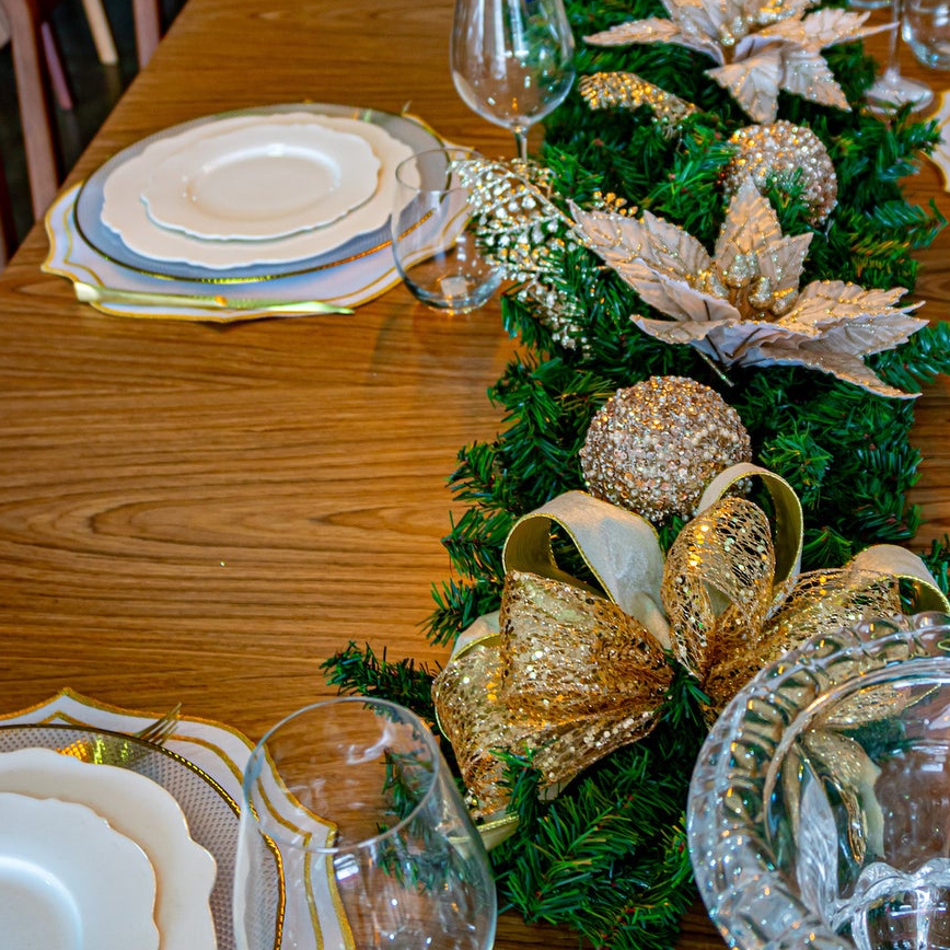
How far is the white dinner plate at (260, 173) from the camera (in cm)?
116.3
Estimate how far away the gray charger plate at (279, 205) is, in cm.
107.7
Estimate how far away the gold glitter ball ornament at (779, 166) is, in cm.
87.3
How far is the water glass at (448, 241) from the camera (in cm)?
103.3
